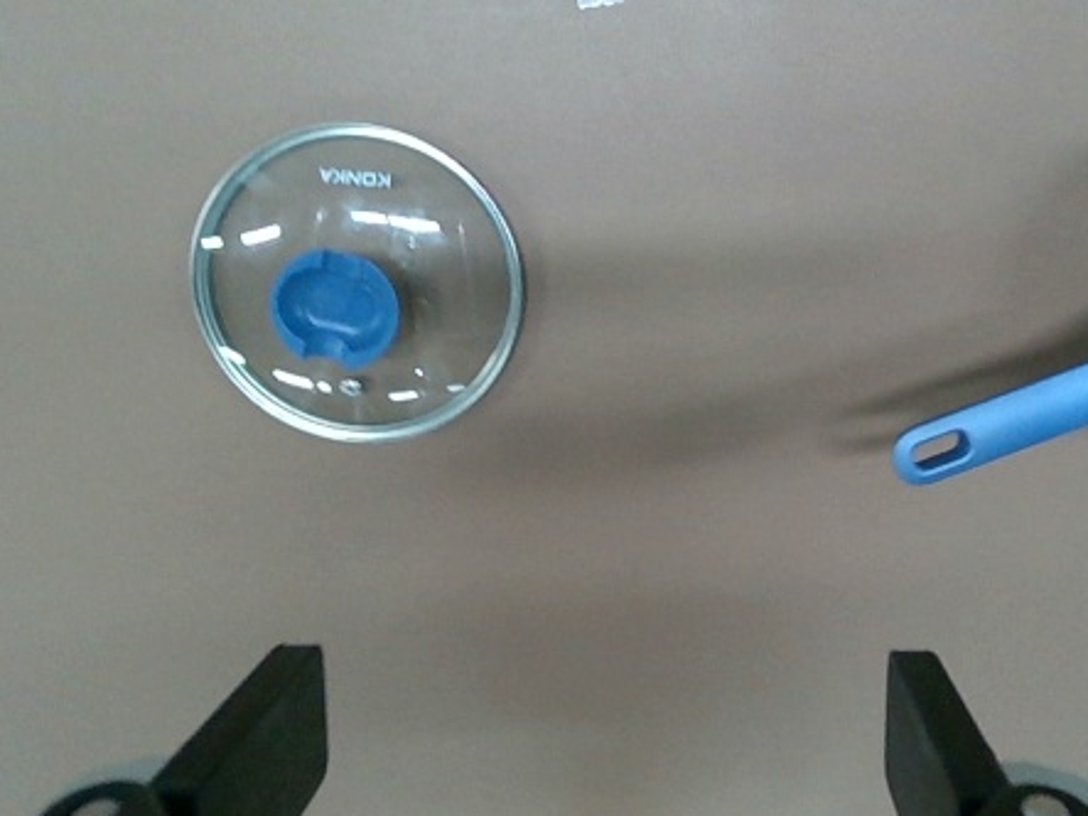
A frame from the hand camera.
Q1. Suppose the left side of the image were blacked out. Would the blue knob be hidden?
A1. yes

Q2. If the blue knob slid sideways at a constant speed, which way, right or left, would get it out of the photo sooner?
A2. left

